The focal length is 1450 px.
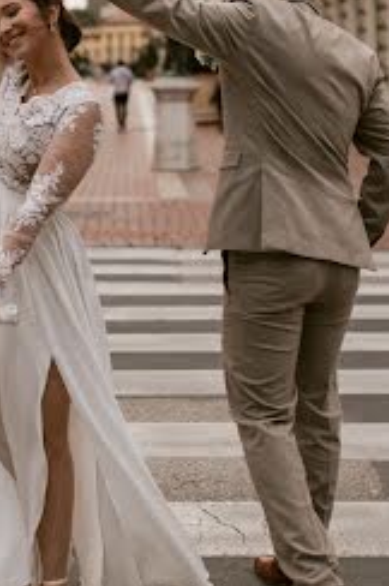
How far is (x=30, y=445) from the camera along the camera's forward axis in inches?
149

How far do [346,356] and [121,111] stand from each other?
90.5ft

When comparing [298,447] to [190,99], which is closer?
[298,447]

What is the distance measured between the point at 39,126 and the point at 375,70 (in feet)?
2.87

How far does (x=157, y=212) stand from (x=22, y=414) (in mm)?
10807

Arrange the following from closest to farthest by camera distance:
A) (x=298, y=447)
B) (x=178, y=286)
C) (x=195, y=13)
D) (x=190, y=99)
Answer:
(x=195, y=13), (x=298, y=447), (x=178, y=286), (x=190, y=99)

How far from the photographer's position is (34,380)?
3.77 meters

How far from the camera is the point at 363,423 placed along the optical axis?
241 inches

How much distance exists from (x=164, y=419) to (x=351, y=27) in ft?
104

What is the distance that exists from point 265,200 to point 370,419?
2770 mm

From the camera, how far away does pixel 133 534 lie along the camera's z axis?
3839 mm

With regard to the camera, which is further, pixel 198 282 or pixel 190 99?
pixel 190 99

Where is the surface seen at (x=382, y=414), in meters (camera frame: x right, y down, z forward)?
(0.80, 0.51, 6.28)

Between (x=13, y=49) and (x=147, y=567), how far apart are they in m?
1.40

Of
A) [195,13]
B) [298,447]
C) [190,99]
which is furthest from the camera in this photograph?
[190,99]

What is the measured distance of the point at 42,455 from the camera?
12.5 ft

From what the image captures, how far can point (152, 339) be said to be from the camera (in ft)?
25.7

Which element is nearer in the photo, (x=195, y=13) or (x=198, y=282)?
(x=195, y=13)

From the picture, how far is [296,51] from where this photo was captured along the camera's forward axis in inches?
139

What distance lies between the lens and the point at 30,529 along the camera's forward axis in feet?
12.5

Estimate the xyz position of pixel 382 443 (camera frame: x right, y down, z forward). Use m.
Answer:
(0.74, 0.58, 5.83)

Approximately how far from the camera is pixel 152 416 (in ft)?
20.3

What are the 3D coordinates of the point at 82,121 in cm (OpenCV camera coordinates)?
(-28, -43, 364)
